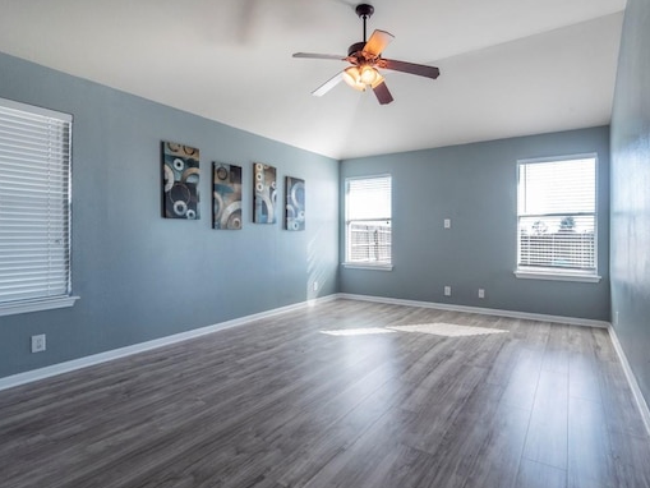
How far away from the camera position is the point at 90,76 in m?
3.26

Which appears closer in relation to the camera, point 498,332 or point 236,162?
point 498,332

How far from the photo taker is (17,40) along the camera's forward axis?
2.78 meters

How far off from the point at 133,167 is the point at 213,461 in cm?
292

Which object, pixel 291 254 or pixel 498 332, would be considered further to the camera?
pixel 291 254

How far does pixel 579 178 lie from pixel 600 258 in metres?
1.09

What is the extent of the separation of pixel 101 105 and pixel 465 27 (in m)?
3.45

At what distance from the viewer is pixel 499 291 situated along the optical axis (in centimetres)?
475

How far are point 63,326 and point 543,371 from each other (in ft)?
13.6

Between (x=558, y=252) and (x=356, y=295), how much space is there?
331 centimetres

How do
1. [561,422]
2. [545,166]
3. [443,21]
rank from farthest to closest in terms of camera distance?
[545,166] → [443,21] → [561,422]

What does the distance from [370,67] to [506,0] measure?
1220 mm

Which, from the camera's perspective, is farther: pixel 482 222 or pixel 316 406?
pixel 482 222

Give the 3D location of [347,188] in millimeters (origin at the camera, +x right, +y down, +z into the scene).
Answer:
(462, -1049, 6364)

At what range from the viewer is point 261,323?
4.62m

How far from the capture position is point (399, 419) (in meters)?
2.11

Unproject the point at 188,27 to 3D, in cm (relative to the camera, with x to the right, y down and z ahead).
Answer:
(-112, -180, 292)

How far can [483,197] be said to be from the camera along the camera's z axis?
4866 millimetres

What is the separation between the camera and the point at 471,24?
2.91m

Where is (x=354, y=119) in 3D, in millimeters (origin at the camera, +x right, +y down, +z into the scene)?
(466, -1883, 5075)

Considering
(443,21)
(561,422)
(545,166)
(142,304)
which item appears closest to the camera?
(561,422)

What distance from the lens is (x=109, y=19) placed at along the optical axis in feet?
9.08

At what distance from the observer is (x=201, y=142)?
4182 millimetres
